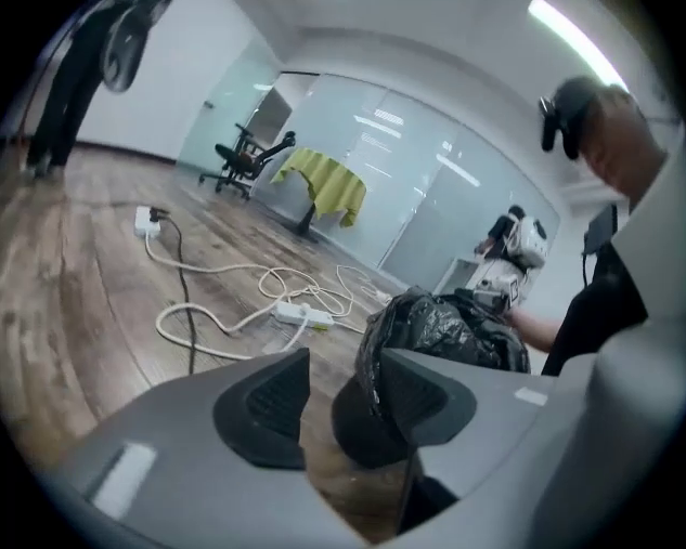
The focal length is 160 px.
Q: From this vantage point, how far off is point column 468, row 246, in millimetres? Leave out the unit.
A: 1805
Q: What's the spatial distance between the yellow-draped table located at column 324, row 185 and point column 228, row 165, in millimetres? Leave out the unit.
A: 1422
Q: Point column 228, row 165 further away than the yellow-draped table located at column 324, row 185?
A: Yes.
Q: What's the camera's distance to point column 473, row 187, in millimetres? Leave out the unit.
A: 1646
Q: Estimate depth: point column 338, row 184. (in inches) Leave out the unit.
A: 48.8
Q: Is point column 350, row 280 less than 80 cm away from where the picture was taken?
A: No.
